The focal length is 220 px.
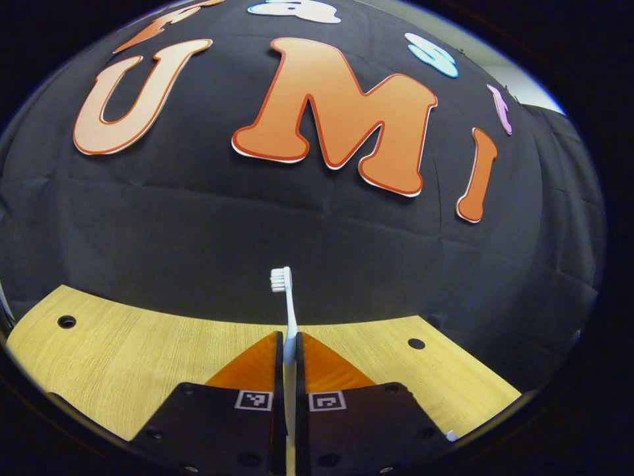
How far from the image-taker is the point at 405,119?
0.330 m

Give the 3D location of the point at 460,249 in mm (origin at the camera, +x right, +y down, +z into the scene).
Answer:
(417, 34, 506)

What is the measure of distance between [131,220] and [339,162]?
0.395 metres

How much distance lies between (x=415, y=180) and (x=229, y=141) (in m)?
0.359

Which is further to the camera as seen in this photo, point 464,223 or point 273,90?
point 464,223

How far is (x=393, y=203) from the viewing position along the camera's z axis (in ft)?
1.362

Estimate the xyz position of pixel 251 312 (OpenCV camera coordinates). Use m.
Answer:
(-0.145, 0.191, 0.433)

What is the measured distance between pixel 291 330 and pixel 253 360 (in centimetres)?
4.6

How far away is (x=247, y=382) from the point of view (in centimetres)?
7.2

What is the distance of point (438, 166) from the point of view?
402 millimetres

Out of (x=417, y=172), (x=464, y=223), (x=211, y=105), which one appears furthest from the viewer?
(x=464, y=223)

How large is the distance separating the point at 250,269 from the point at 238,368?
0.316m

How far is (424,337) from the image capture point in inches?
20.30

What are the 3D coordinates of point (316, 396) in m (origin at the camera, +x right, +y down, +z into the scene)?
(0.003, 0.072, 0.062)

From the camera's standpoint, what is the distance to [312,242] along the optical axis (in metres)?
0.400

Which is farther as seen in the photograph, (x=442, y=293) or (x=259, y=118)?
(x=442, y=293)

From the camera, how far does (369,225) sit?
0.424m

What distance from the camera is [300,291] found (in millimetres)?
444

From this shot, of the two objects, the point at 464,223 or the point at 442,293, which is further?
the point at 442,293

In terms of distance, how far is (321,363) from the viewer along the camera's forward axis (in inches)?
3.84

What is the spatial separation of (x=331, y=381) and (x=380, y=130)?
1.328ft

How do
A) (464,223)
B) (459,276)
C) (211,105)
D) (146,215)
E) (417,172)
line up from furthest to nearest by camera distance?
1. (459,276)
2. (464,223)
3. (417,172)
4. (146,215)
5. (211,105)

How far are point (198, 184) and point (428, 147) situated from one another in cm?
46.1
